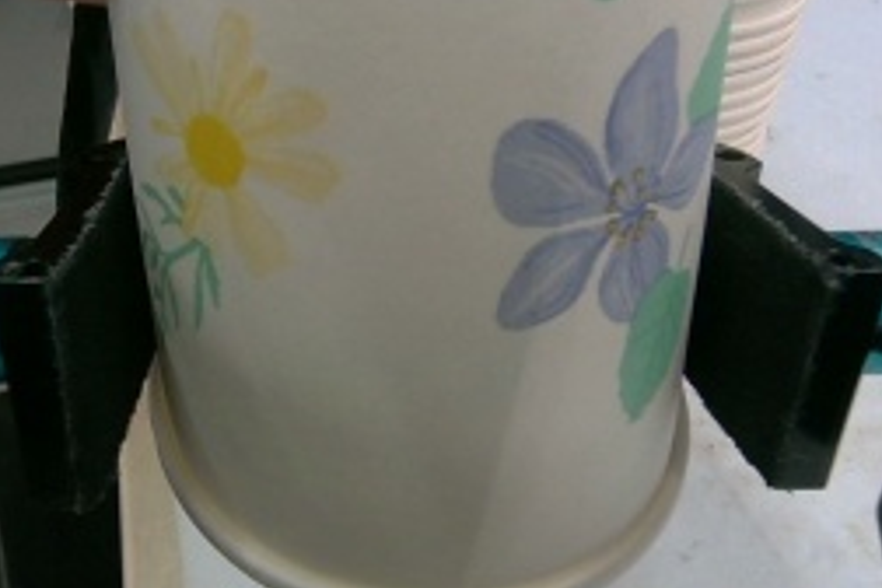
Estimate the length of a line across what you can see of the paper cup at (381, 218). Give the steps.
Actual size ≈ 5.9 cm
Opposite edges: (141, 218), (701, 218)
Apparent size = 701 - 141 = 560 px
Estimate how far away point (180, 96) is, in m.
0.071
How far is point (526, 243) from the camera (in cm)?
6.9
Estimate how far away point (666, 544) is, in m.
0.187
